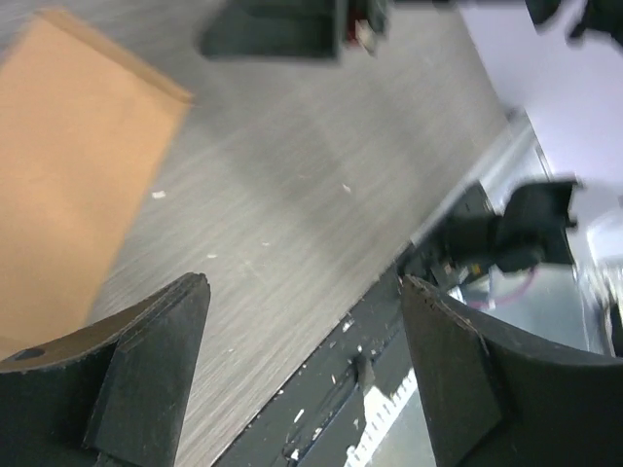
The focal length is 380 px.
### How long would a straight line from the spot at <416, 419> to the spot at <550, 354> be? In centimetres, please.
40.0 centimetres

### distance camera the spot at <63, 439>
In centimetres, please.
6.4 centimetres

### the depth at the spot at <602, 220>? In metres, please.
0.335 metres

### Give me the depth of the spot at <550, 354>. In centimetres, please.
7.0 centimetres

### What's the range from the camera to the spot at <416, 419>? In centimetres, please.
41.9 centimetres

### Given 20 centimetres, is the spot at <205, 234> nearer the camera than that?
no

